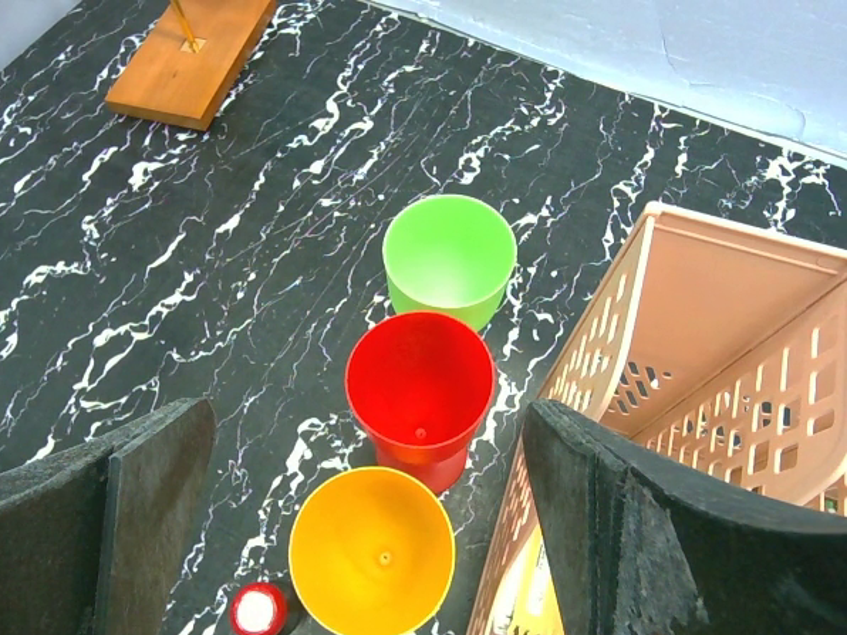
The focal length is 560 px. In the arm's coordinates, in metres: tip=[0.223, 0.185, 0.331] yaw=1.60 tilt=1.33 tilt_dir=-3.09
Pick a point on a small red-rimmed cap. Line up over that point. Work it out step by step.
Small red-rimmed cap: at (257, 611)
Where the gripper would land: (400, 532)
Error right in the picture ≈ -0.089 m
Error up in the picture ≈ -0.046 m
Picture right, in the arm's axes = (cos(yaw), sin(yaw)) = (cos(1.60), sin(1.60)) = (-0.029, 1.000)
Picture up, in the arm's axes = (-sin(yaw), cos(yaw)) = (-1.000, -0.029)
Move = error right × picture right + error up × picture up = -0.089 × (-0.029, 1.000) + (-0.046) × (-1.000, -0.029) = (0.049, -0.088) m
Goal = tip + move = (0.223, 0.185) + (0.049, -0.088) = (0.272, 0.097) m
Distance to move = √(0.049² + (-0.088)²) = 0.101 m
Lined up before the move (within 0.02 m)? 0.101 ≥ 0.02, so no
